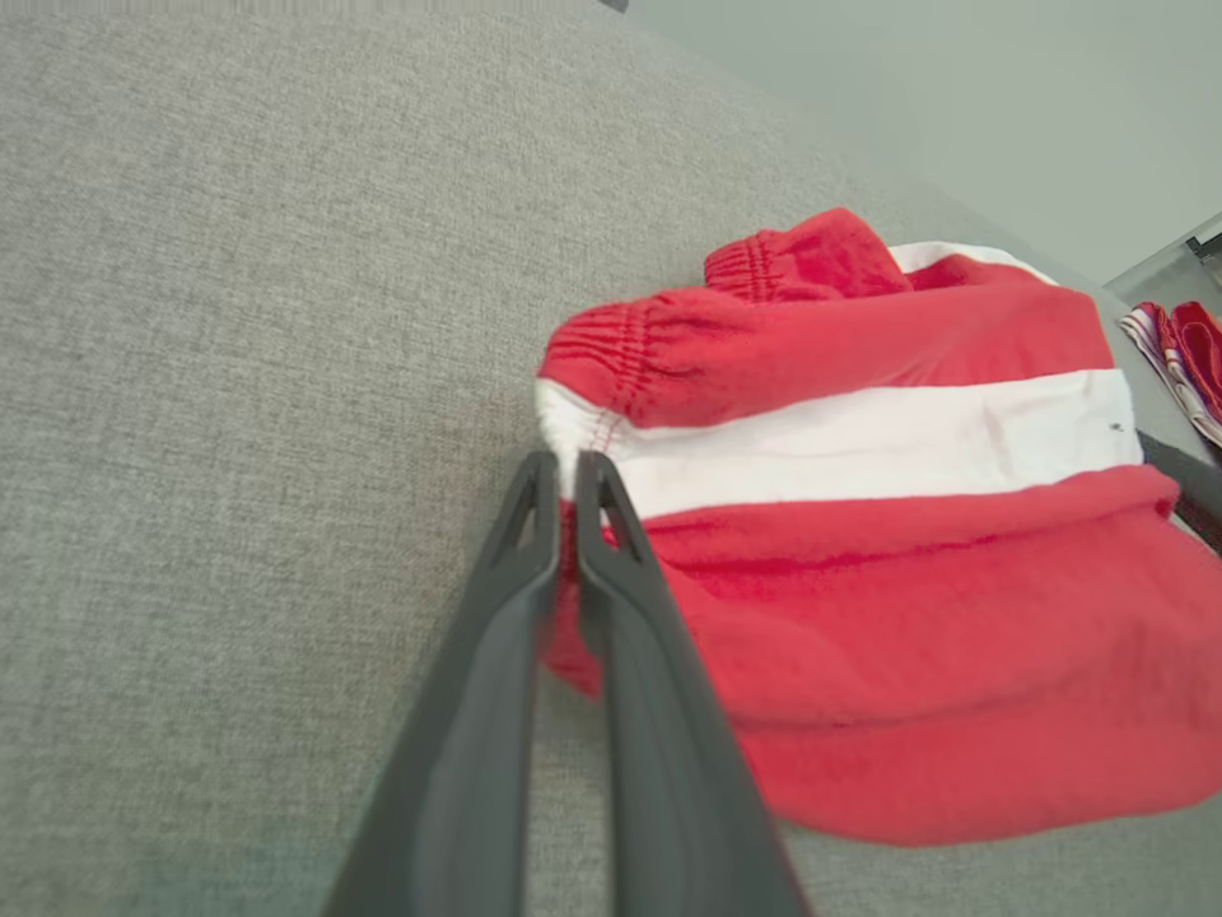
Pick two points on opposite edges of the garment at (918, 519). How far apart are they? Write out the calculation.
Real size ≈ 19.6 cm
Endpoints: (747, 239), (1101, 818)
Size in the image = √((1101 - 747)² + (818 - 239)²) = 679 px
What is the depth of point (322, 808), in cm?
11.0
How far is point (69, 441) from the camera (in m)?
0.12
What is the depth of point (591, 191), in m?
0.22
